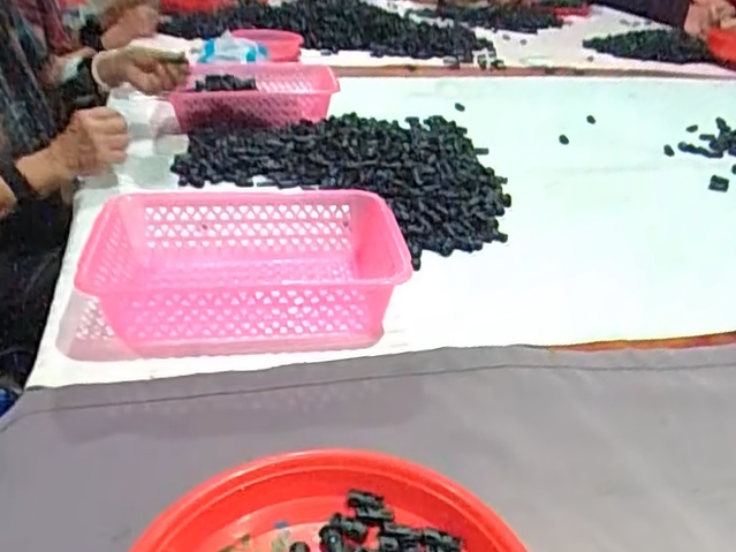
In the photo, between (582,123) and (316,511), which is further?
(582,123)

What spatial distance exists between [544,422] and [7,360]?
77.9cm

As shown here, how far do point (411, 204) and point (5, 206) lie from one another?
1.797 ft

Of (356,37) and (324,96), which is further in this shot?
(356,37)

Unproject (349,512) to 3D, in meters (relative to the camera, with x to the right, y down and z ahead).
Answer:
(-0.013, 0.167, 0.497)

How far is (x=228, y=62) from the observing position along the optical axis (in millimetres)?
1504

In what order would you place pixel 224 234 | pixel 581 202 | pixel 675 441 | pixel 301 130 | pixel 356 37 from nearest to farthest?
pixel 675 441, pixel 224 234, pixel 581 202, pixel 301 130, pixel 356 37

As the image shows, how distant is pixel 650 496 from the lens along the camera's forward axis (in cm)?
53.3

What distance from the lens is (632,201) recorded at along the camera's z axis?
98.8 cm

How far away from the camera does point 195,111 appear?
124.0 centimetres

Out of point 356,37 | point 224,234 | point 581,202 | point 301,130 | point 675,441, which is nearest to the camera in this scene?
point 675,441

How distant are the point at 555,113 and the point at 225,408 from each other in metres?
1.047

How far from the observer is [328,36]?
188.9cm

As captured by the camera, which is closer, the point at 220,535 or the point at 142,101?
the point at 220,535

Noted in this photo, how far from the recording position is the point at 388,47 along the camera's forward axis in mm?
1917

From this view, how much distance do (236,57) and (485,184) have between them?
2.517 feet

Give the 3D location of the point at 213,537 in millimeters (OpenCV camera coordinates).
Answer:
(-103, 175, 473)

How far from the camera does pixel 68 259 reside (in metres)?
0.785

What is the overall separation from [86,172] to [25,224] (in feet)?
0.356

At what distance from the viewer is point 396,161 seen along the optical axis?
102.3cm

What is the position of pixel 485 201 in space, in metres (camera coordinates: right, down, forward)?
(0.165, -0.106, 0.988)

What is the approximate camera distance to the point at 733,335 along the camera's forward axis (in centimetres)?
74.2

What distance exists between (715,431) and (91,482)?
504mm
